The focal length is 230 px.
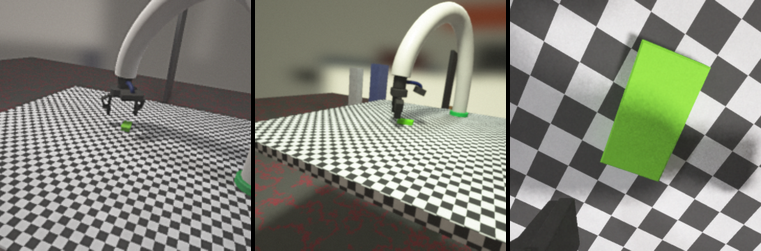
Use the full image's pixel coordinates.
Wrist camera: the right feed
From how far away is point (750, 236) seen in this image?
0.464 feet

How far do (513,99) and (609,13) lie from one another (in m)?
0.064

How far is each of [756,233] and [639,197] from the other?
0.077 meters

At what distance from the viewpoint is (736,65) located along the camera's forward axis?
108 mm

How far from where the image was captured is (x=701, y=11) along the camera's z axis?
10.2 centimetres

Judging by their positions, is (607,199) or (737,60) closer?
(737,60)

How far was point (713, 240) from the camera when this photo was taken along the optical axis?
145 mm

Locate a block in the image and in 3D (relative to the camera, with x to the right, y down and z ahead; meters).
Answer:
(653, 110), at (0.008, -0.007, 0.102)

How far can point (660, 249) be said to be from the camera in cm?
15.0

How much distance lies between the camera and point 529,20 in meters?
0.110

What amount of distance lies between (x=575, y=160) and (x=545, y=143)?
0.018 m

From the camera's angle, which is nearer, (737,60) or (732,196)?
(737,60)

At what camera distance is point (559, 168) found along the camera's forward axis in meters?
0.136

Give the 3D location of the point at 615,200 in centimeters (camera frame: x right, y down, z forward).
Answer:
(-1.1, 4.4, 14.0)

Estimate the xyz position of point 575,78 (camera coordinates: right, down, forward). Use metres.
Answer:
(-0.029, -0.023, 0.118)

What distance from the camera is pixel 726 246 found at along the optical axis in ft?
0.478

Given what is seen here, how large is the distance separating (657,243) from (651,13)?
133 millimetres
